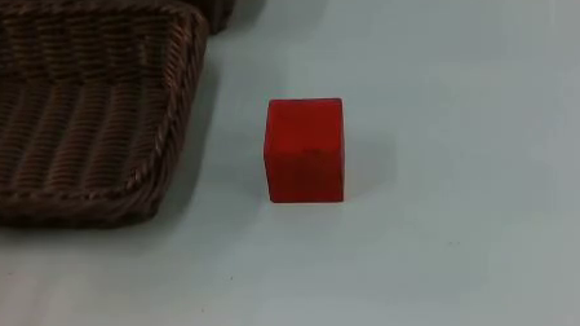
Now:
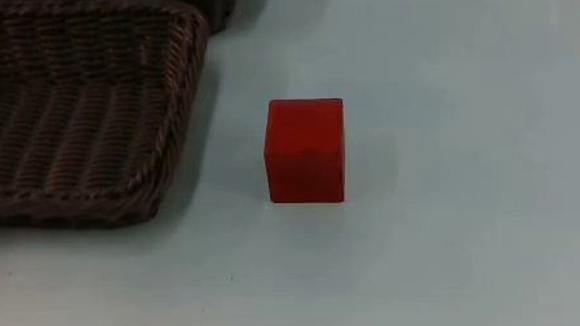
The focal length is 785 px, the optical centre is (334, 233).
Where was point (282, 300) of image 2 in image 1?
[281, 300]
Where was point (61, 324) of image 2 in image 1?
[60, 324]
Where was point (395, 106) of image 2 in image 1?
[395, 106]
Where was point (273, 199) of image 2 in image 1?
[272, 199]
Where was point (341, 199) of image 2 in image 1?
[341, 199]
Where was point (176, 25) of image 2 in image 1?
[175, 24]
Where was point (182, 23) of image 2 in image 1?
[182, 23]
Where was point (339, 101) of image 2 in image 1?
[338, 101]
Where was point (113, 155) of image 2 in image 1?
[112, 155]
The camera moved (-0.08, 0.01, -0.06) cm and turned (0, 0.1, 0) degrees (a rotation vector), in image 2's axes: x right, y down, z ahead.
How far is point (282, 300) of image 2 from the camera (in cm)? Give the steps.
Match in image 1: (281, 300)
Lens distortion: small
Without the rotation = (281, 300) rotated by (0, -0.1, 0) degrees = (280, 300)
Shift in x = 280 - 282 = -2 px, too small to triangulate
Estimated depth ≈ 47.0 cm
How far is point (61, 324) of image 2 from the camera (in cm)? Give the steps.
Match in image 1: (60, 324)
Lens distortion: small
Without the rotation = (60, 324) rotated by (0, -0.1, 0) degrees = (58, 324)
Shift in x = 58 - 61 = -3 px, too small to triangulate
Estimated depth ≈ 46.6 cm
